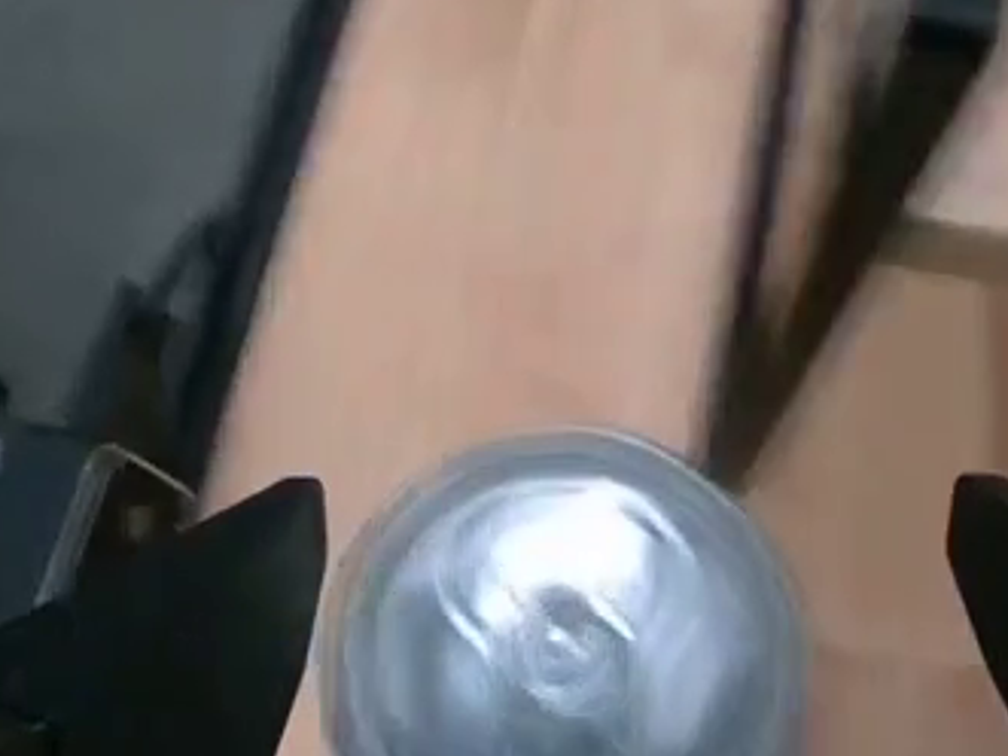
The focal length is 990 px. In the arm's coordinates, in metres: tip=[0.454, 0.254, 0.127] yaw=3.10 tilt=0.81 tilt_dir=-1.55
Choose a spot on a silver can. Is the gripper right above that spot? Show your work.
Silver can: at (558, 650)
Going straight down, the gripper lands at: (644, 538)
Gap right in the picture ≈ -0.010 m
Gap up in the picture ≈ -0.013 m
Picture right, in the arm's axes = (cos(yaw), sin(yaw)) = (cos(3.10), sin(3.10)) = (-0.999, 0.042)
Picture up, in the arm's axes = (-sin(yaw), cos(yaw)) = (-0.042, -0.999)
Move = gap right * picture right + gap up * picture up = -0.010 * (-0.999, 0.042) + (-0.013) * (-0.042, -0.999) = (0.011, 0.013) m
New position = tip + move = (0.454, 0.254) + (0.011, 0.013) = (0.465, 0.267) m
Length of the move = sqrt(0.011^2 + 0.013^2) = 0.017 m
Lined up (within 0.02 m)? 0.017 < 0.02, so yes
